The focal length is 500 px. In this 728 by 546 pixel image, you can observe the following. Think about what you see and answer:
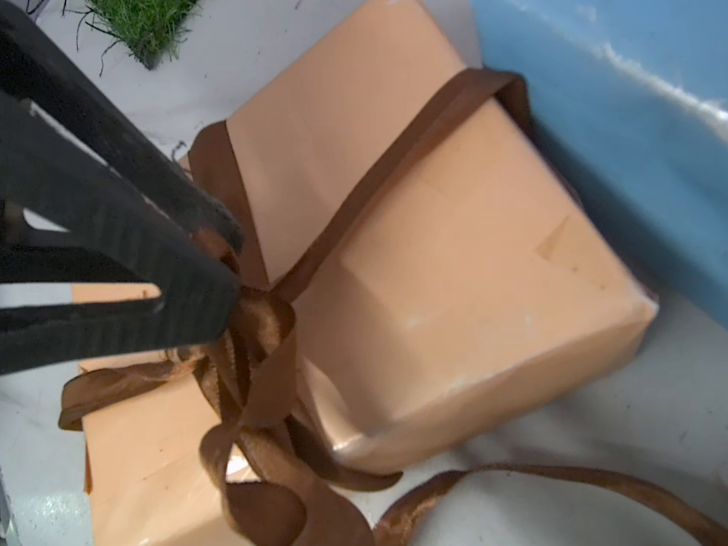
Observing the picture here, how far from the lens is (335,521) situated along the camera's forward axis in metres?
0.119

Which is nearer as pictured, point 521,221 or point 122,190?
point 122,190

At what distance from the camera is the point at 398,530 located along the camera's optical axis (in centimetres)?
17.2

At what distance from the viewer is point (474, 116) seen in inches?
5.73

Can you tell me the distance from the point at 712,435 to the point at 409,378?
94mm

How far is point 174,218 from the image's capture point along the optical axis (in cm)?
11.5

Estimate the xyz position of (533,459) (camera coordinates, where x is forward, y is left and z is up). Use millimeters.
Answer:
(171, -54, -57)

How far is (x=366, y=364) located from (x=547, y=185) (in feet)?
0.196

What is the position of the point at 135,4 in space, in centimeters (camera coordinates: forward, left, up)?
(33.5, 15.9, 17.2)

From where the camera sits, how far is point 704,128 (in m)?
0.112

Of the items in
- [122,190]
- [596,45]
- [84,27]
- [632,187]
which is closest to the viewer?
[122,190]

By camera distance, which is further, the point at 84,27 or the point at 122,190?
the point at 84,27

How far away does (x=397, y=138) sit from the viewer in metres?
0.150

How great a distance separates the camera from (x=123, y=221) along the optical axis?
0.084 metres

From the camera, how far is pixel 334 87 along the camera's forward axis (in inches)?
6.69

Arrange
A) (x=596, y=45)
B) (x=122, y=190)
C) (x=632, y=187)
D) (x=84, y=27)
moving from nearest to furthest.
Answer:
(x=122, y=190) < (x=596, y=45) < (x=632, y=187) < (x=84, y=27)

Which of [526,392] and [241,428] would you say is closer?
[241,428]

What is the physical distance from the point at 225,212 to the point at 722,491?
15.3 cm

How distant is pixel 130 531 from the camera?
0.140 metres

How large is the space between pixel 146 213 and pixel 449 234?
0.255ft

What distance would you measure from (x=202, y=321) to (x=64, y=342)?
28 millimetres

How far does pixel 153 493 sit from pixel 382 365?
8.2 centimetres

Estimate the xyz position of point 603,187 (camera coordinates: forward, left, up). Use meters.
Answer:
(0.157, -0.066, 0.022)
